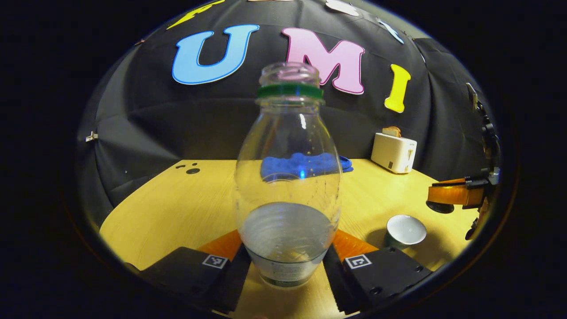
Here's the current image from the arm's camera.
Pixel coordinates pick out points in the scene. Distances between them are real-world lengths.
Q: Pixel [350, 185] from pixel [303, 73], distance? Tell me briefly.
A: 395 mm or so.
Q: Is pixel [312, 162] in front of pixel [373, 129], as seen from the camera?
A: yes
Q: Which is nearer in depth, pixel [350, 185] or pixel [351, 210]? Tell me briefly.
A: Pixel [351, 210].
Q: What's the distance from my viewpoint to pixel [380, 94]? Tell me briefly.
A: It's about 448 mm away.
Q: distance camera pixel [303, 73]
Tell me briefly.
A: Maybe 64 mm.
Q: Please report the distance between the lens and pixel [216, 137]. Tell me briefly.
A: I'd estimate 482 mm.
